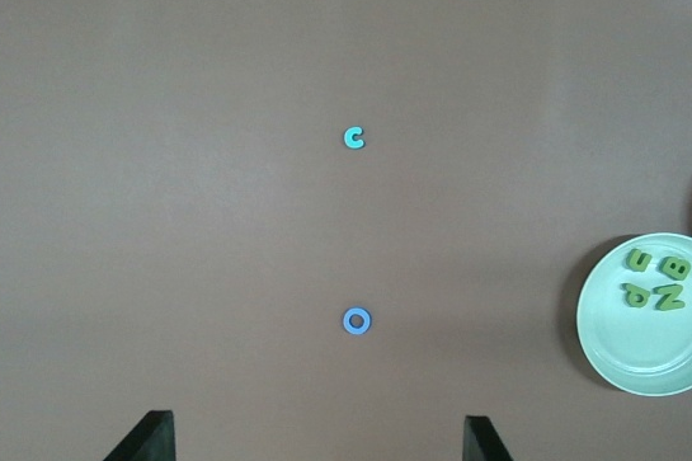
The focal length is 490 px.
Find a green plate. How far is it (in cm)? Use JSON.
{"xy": [649, 349], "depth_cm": 60.9}
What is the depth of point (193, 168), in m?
0.59
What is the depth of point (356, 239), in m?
0.60
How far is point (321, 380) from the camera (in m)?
0.62
